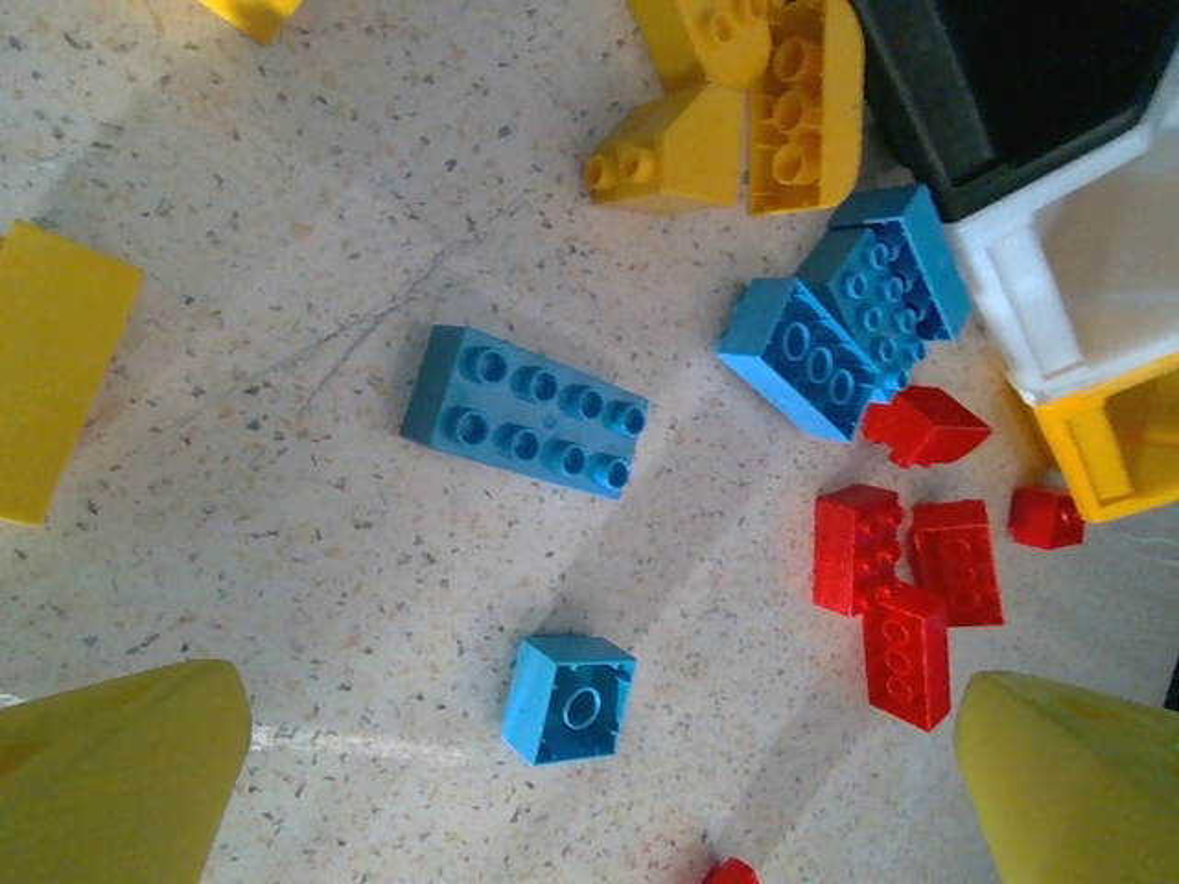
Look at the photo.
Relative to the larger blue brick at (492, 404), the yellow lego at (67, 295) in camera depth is closer.
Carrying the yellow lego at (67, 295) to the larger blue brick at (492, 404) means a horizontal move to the right in the frame.
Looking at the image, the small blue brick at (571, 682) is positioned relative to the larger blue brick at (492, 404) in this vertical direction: down.
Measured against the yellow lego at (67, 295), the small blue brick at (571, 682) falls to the right in the image.
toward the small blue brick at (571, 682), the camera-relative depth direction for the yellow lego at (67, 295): farther
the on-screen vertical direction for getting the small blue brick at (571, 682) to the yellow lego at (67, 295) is up
